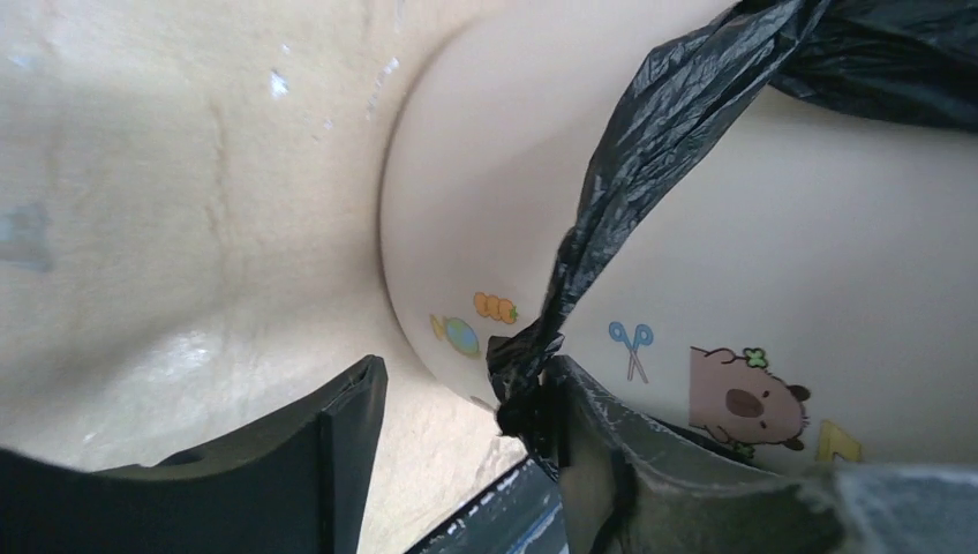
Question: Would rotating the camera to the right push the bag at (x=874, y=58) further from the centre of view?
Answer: no

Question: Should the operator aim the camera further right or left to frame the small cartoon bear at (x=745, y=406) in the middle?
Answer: right

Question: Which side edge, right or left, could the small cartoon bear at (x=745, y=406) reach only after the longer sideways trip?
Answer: left

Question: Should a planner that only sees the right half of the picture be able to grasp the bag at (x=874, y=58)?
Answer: yes

